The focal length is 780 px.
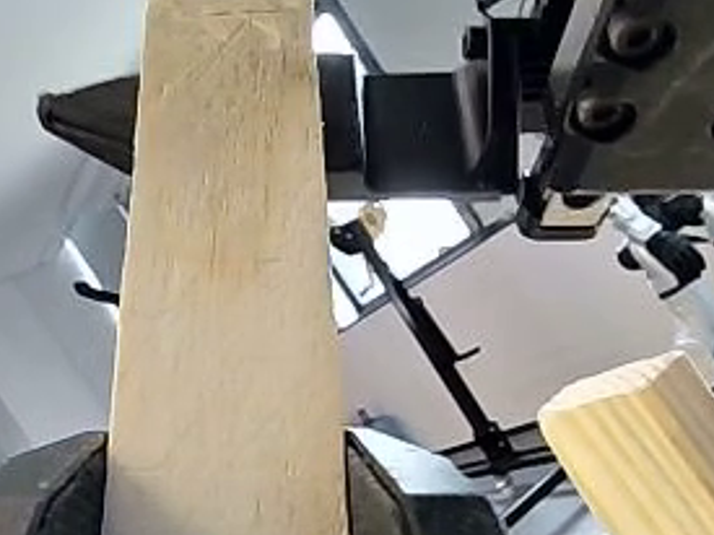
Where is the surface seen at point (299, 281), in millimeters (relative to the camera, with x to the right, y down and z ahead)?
(-8, 2, 108)

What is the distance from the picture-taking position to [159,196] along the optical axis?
0.376ft

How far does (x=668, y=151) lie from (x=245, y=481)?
6.9cm

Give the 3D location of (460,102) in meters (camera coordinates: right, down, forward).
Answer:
(0.021, -0.033, 0.175)

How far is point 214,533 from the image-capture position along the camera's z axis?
0.08 meters

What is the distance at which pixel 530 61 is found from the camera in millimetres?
156

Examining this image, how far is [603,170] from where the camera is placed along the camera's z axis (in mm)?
115

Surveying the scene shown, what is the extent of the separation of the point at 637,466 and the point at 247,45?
11.6 cm

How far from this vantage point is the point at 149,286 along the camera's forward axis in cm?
10.5

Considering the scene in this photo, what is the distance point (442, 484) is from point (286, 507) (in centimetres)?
1.9

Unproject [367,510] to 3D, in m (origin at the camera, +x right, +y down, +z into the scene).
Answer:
(0.001, 0.026, 0.081)

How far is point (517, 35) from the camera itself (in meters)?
0.16

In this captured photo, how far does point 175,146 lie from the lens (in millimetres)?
120

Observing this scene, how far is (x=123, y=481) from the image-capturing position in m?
0.09

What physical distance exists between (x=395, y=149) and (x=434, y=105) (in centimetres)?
1.3

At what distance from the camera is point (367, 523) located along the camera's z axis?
0.265 ft
